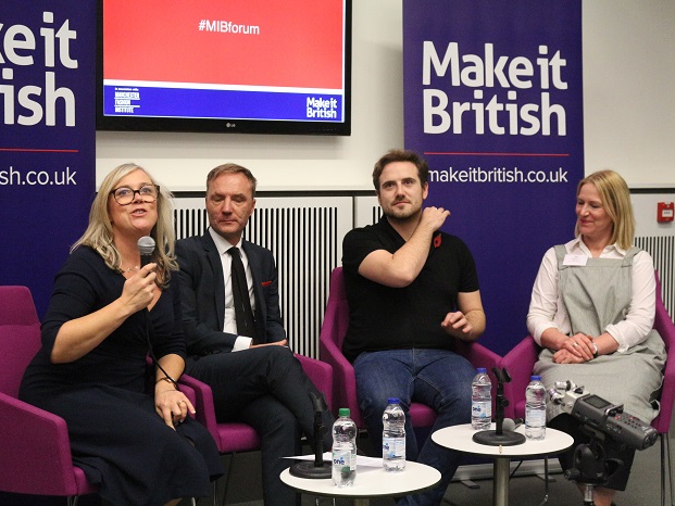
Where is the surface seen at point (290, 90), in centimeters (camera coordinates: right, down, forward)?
(-22, -78, 448)

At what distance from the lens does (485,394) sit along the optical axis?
330 centimetres

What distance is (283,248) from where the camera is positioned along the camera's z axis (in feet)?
14.4

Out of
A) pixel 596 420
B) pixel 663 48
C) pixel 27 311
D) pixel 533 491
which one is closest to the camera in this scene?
pixel 596 420

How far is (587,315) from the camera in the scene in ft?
13.2

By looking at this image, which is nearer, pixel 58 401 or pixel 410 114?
pixel 58 401

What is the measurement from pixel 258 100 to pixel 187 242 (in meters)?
1.04

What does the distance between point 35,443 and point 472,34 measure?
2867 millimetres

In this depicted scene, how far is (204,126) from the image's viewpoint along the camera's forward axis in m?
4.36

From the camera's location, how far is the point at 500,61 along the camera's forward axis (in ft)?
15.2

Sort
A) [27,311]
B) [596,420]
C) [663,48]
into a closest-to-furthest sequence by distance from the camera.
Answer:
[596,420] < [27,311] < [663,48]

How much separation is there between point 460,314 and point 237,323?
35.3 inches

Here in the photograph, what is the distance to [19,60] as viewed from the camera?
375cm

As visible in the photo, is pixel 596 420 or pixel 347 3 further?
pixel 347 3

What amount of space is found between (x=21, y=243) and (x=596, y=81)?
3.28 metres

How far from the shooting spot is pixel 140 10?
416cm

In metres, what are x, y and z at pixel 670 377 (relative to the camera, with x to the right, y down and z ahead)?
(1.36, 0.51, 3.81)

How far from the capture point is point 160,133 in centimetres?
436

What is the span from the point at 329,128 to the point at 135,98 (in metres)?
0.95

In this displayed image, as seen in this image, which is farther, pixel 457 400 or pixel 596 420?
pixel 457 400

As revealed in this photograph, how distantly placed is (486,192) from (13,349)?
7.77 ft

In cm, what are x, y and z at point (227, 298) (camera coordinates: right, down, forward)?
(-44, 18, 371)

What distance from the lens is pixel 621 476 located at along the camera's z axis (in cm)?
363
